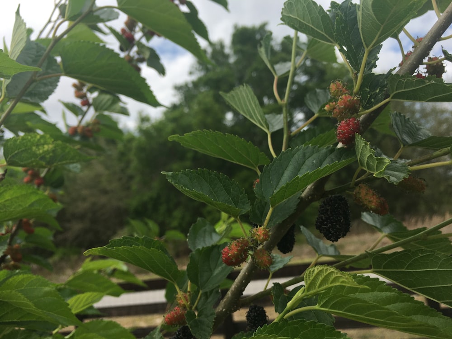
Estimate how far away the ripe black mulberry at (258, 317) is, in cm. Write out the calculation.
Edge pixels: (255, 304), (255, 330)
Actual span ~ 2.4 cm
Span in pixels = 330 - 304 = 26 px
Focal length ~ 320 px
Distance from the camera = focal length * actual span / span in pixels = 320 * 2.4 / 26 = 29.5 cm
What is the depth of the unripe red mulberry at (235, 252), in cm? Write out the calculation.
Edge pixels: (237, 239), (237, 266)
Actual span ~ 2.2 cm
Span in pixels = 266 - 239 = 27 px
Distance from the camera = focal length * actual span / span in pixels = 320 * 2.2 / 27 = 26.1 cm
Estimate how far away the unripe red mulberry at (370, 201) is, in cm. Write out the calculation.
Edge pixels: (354, 188), (387, 213)
Actual span ~ 3.3 cm
Span in pixels = sqrt((387 - 354)**2 + (213 - 188)**2) = 41 px
Distance from the camera = focal length * actual span / span in pixels = 320 * 3.3 / 41 = 25.8 cm
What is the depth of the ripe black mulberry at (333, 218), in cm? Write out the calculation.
Edge pixels: (332, 195), (332, 242)
Actual span ~ 4.0 cm
Span in pixels = 242 - 195 = 47 px
Distance from the camera = focal length * actual span / span in pixels = 320 * 4.0 / 47 = 27.2 cm
